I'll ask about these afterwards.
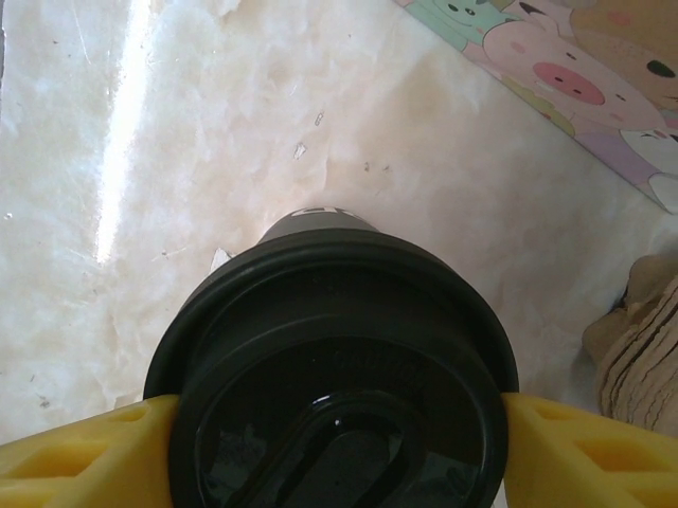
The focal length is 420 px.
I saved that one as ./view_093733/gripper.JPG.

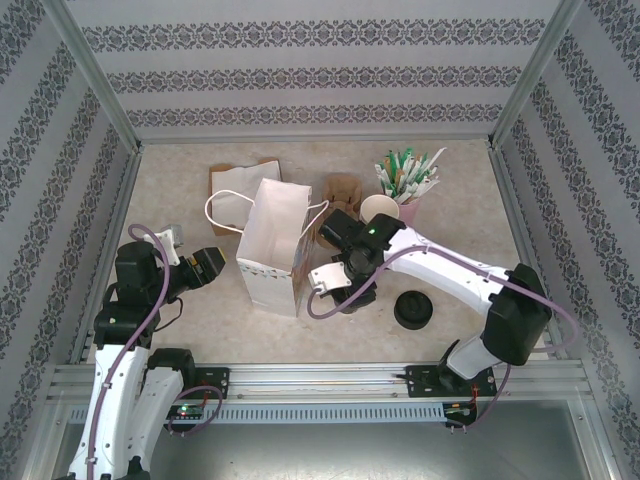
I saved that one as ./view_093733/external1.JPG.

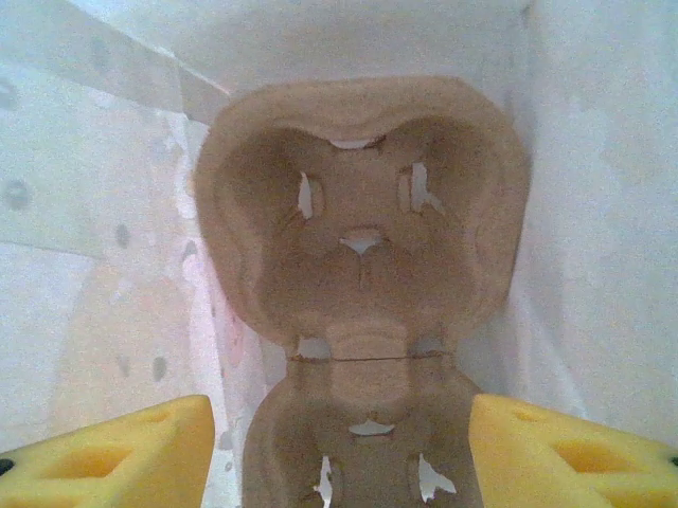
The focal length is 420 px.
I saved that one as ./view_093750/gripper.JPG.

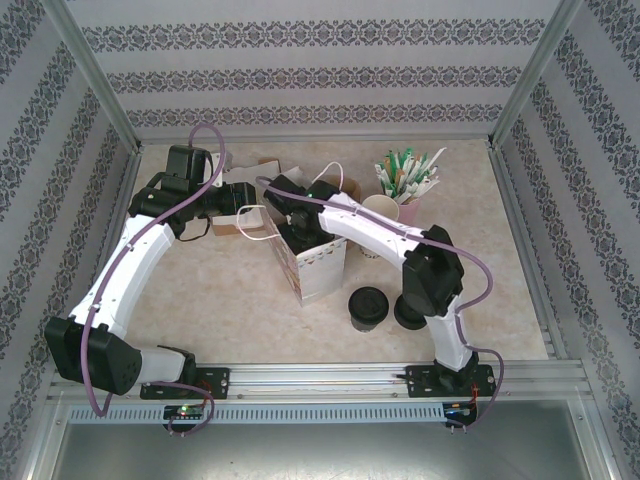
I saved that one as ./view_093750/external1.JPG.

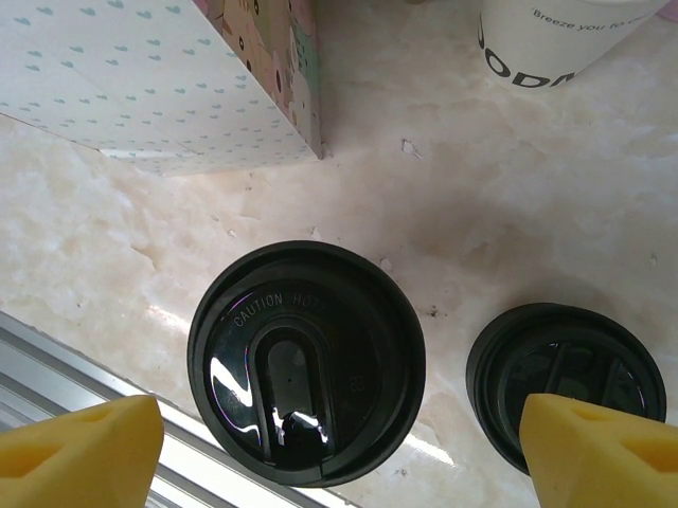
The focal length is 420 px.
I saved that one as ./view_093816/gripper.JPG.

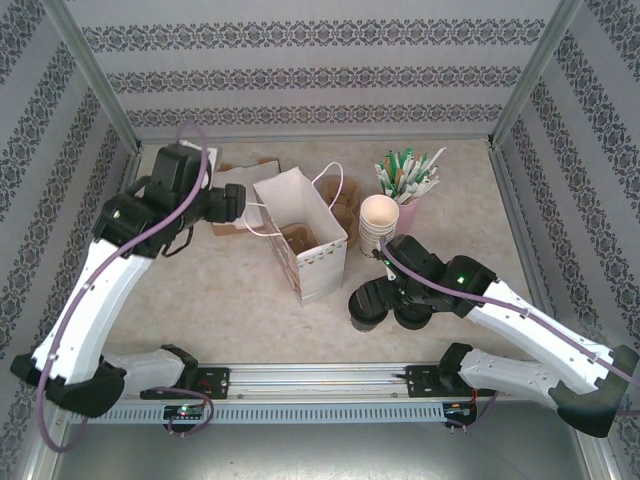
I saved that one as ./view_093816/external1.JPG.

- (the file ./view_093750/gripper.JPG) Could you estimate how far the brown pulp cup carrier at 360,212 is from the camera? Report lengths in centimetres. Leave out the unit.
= 17.9
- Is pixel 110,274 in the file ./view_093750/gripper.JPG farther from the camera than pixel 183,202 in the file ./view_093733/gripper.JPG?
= No
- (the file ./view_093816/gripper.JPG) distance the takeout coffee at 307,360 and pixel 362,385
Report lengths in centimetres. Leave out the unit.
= 1.9
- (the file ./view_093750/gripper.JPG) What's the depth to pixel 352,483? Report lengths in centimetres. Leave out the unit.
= 19.5
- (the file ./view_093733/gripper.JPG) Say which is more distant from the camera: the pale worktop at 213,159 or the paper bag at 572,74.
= pale worktop
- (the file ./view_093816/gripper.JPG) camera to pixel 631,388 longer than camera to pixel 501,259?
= No
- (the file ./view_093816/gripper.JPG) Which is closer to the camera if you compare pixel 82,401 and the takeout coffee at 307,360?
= takeout coffee at 307,360
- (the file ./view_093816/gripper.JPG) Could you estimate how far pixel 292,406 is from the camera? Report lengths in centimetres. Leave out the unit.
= 13.5
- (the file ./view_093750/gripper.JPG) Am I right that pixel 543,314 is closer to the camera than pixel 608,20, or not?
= No
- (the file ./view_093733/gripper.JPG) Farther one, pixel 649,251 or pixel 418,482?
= pixel 649,251
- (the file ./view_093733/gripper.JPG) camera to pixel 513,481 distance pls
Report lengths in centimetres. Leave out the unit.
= 8.2
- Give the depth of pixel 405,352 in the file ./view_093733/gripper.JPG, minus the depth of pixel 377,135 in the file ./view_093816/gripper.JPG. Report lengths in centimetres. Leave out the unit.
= -18.2
